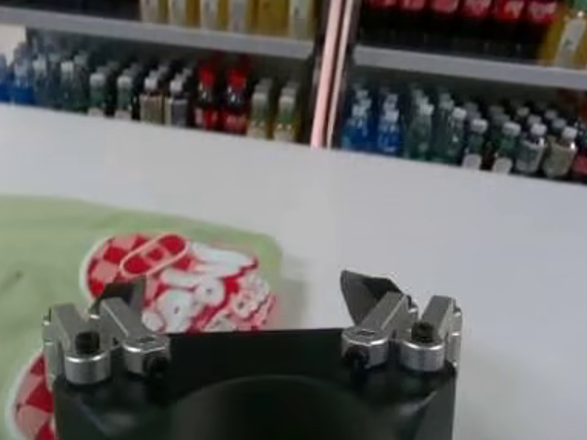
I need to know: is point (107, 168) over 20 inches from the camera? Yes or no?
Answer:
no
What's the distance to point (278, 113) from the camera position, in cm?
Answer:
134.1 centimetres from the camera.
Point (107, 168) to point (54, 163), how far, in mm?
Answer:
About 42 millimetres.
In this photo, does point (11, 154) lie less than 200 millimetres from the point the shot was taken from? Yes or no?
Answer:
no
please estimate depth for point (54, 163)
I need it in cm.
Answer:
Approximately 39.1 centimetres.
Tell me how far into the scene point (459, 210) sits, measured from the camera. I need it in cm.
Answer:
Looks like 40.6 centimetres.
